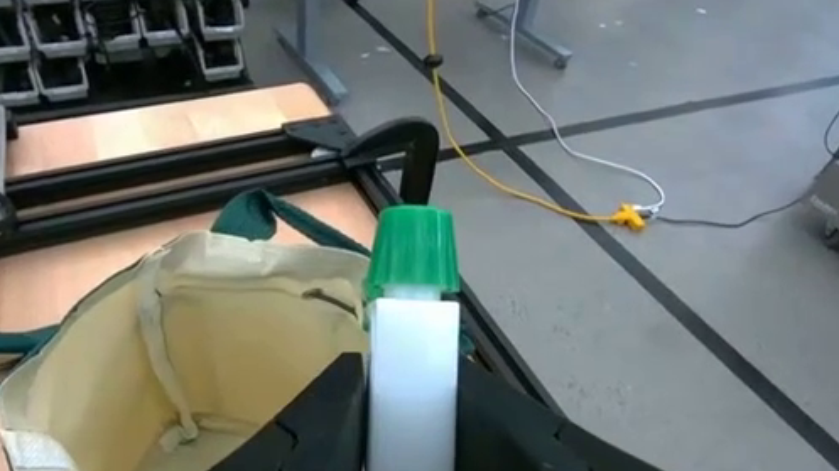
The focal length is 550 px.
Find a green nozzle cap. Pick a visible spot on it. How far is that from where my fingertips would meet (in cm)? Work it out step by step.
Where the fingertips would meet: pixel (397, 372), depth: about 10.9 cm
Green nozzle cap: pixel (409, 252), depth: about 9.4 cm
Ahead = object depth - fingertip depth = 9.4 - 10.9 = -1.5 cm
Right of the fingertips: about 0.1 cm
Down from the fingertips: about -2.3 cm
Total distance = sqrt(ahead^2 + right^2 + down^2) = sqrt((-1.5)^2 + 0.1^2 + (-2.3)^2) = 2.7 cm
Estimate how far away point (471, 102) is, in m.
2.35
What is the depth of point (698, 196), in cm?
195.3
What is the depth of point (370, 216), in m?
0.46
